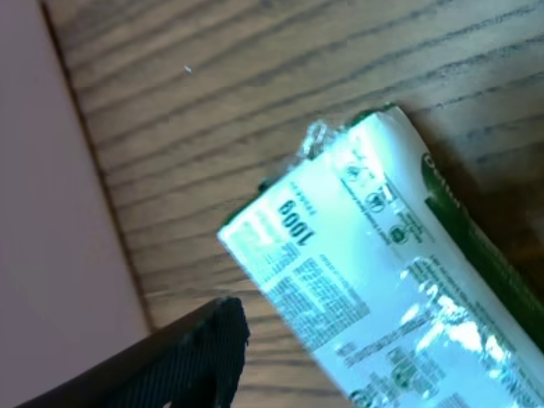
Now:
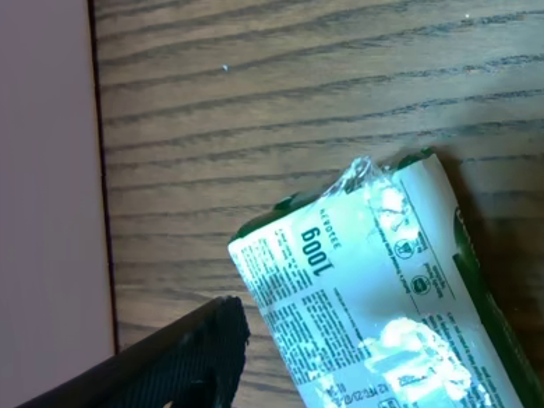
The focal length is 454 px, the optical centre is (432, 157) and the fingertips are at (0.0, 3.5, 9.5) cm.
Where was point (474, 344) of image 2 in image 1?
[463, 281]
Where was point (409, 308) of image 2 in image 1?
[392, 258]
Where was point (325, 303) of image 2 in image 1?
[317, 270]
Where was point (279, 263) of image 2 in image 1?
[266, 241]
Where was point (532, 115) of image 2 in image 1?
[489, 46]
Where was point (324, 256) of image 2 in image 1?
[304, 225]
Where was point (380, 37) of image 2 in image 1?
[323, 4]
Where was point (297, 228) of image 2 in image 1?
[274, 204]
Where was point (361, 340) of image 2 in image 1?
[358, 298]
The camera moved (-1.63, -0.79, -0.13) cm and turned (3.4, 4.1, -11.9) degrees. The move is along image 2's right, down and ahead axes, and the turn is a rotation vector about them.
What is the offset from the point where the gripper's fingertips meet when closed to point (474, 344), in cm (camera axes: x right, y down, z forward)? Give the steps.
Same point in image 1: (463, 281)
Lens distortion: small
Without the rotation = (463, 281) rotated by (-3.4, -4.1, 11.9) degrees = (401, 311)
Disparity in x = 401 − 474 = -73 px
Pixels from centre = 401 − 432 = -31 px
Depth = (focal length × move right − pixels from centre × move ahead) ÷ disparity = (454 × (-1.63) − (-31) × (-0.13)) ÷ (-73) = (-740.02 − 4.03) ÷ (-73) = -744.05 ÷ (-73) = 10.2 cm
Right of the camera = (x − centre x) × depth ÷ focal length = (474 − 432) × 10.2 ÷ 454 = 0.9 cm
Down from the camera = (y − centre y) × depth ÷ focal length = (344 − 157) × 10.2 ÷ 454 = 4.2 cm
From the fingertips = (right, down, depth) − fingertips = (0.9, 4.2, 10.2) − (0.0, 3.5, 9.5) = (0.9, 0.7, 0.7) cm
If I closed now, would that point be between the fingertips? yes
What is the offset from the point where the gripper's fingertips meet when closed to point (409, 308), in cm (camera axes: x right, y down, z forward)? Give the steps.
Same point in image 1: (392, 258)
Lens distortion: small
Without the rotation = (392, 258) rotated by (-3.4, -4.1, 11.9) degrees = (335, 274)
Disparity in x = 335 − 409 = -74 px
Pixels from centre = 335 − 432 = -97 px
Depth = (focal length × move right − pixels from centre × move ahead) ÷ disparity = (454 × (-1.63) − (-97) × (-0.13)) ÷ (-74) = (-740.02 − 12.61) ÷ (-74) = -752.63 ÷ (-74) = 10.2 cm
Right of the camera = (x − centre x) × depth ÷ focal length = (409 − 432) × 10.2 ÷ 454 = -0.5 cm
Down from the camera = (y − centre y) × depth ÷ focal length = (308 − 157) × 10.2 ÷ 454 = 3.4 cm
From the fingertips = (right, down, depth) − fingertips = (-0.5, 3.4, 10.2) − (0.0, 3.5, 9.5) = (-0.5, -0.1, 0.7) cm
If I closed now, would that point be between the fingertips? maybe
